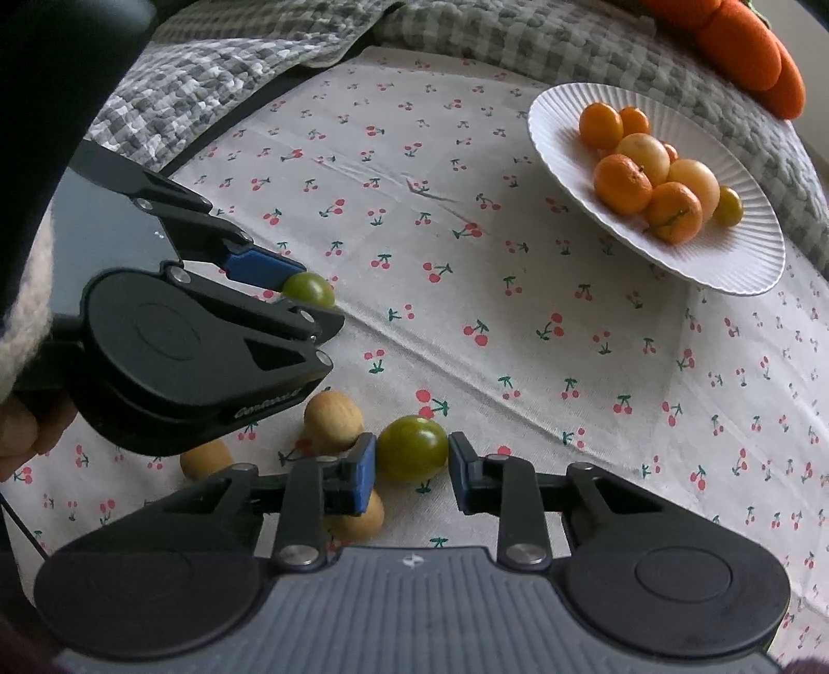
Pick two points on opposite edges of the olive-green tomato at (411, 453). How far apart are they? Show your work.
Actual size ≈ 2.5 cm
Opposite edges: (411, 482), (413, 415)
Size in the image = √((413 - 411)² + (482 - 415)²) = 67 px
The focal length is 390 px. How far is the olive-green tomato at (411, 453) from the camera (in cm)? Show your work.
Depth = focal length · actual size / size in the image = 390 · 2.5 / 67 = 14.6 cm
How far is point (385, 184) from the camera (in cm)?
24.1
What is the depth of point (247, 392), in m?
0.082
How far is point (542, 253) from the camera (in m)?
0.216
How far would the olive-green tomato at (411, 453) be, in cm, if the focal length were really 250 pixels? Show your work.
Depth = focal length · actual size / size in the image = 250 · 2.5 / 67 = 9.3 cm
